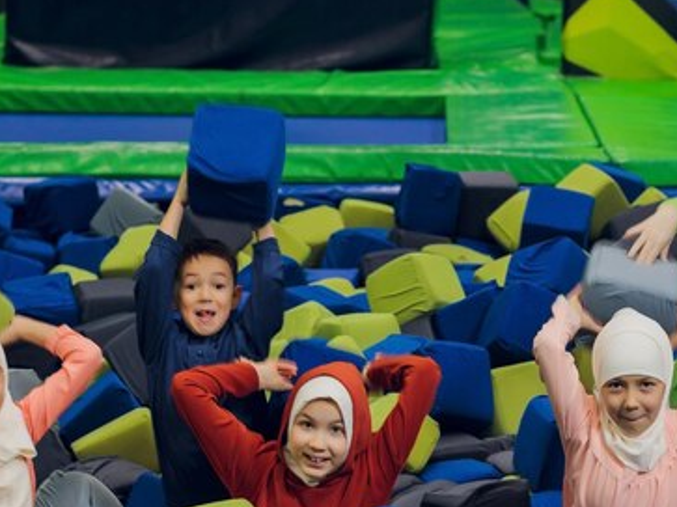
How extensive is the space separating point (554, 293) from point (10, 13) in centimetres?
616

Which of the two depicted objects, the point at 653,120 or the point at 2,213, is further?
the point at 653,120

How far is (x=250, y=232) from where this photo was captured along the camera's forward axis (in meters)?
6.15

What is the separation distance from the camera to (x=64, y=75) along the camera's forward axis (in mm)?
11774

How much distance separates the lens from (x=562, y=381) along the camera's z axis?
16.4 feet

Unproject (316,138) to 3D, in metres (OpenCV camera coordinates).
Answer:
(-0.08, -0.43, 10.30)

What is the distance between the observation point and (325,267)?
8094 millimetres

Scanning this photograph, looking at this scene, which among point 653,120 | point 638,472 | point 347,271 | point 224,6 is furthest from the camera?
point 224,6

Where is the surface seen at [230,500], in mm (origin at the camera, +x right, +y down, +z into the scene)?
(-204, 465, 5110)

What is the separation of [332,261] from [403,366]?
265 cm

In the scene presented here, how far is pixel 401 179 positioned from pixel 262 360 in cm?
324

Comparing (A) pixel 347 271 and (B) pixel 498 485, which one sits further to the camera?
(A) pixel 347 271

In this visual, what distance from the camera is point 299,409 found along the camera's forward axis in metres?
5.12

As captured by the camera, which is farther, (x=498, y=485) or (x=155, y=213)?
(x=155, y=213)

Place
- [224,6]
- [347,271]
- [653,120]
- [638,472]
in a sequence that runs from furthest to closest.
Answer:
[224,6], [653,120], [347,271], [638,472]

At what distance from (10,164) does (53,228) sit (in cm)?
54

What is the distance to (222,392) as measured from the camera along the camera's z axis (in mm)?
5406

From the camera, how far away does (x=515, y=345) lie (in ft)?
20.8

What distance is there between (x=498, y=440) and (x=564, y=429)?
3.43 feet

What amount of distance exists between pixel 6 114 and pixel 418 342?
5155 mm

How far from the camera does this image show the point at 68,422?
242 inches

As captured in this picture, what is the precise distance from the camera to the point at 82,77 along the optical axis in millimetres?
11710

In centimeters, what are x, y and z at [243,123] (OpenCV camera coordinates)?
(-21, -28, 593)
